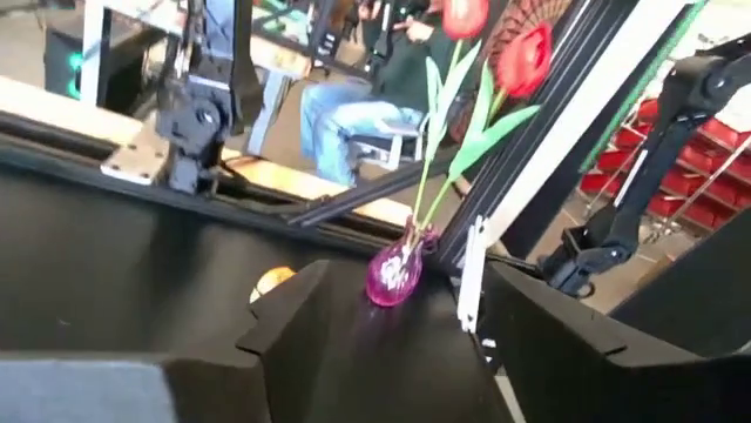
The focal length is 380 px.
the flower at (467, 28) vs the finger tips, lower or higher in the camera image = Higher.
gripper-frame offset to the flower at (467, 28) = Right by 2.8 inches, up by 3.8 inches, forward by 11.3 inches.
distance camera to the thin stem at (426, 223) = 16.1 inches.
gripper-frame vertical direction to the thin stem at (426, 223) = Down.
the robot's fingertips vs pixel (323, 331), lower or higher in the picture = Higher.
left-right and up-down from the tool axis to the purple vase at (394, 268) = Right by 0.3 inches, down by 5.8 inches.
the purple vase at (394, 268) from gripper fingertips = 12.6 inches.
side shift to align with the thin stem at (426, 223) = Right by 1.6 inches.
